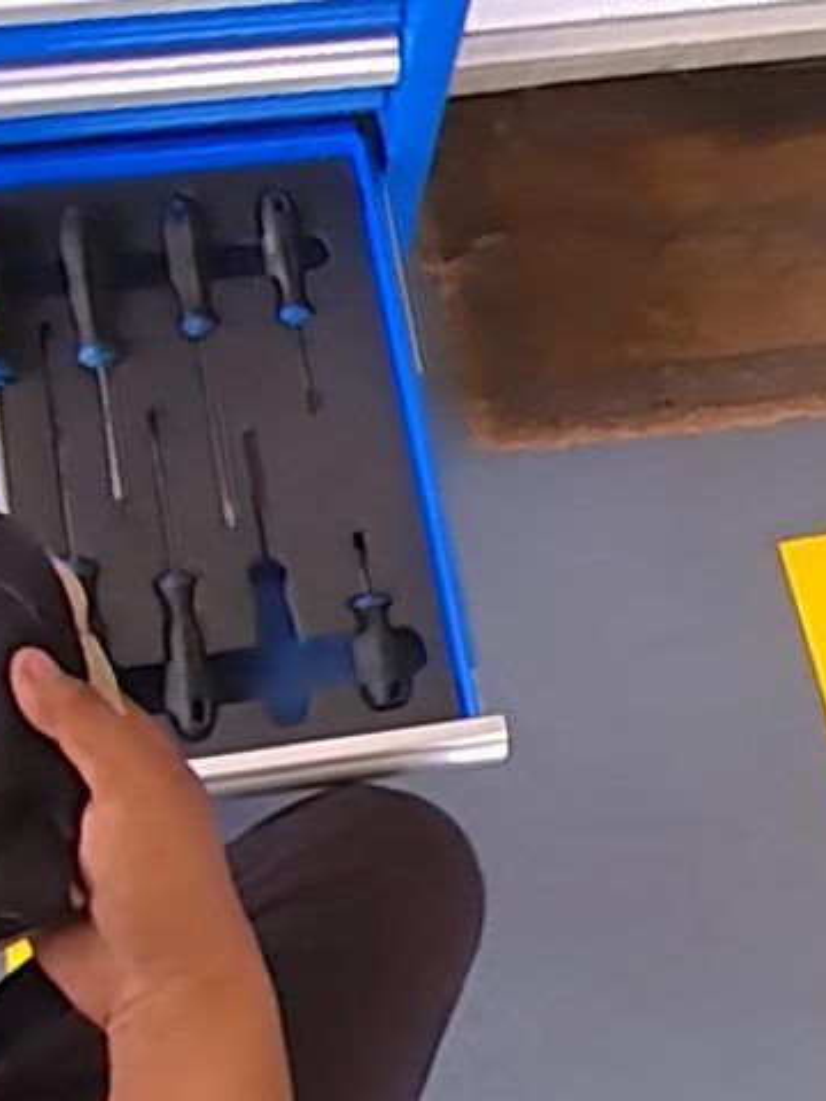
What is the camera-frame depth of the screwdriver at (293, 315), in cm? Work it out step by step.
Opposite edges: (273, 190), (309, 412)
Actual span parallel to the image plane ≈ 14.0 cm
Span in the image = √((309 - 273)² + (412 - 190)²) = 225 px
Focal length ≈ 1450 px
Depth = focal length · actual span / span in the image = 1450 · 14.0 / 225 = 90.2 cm
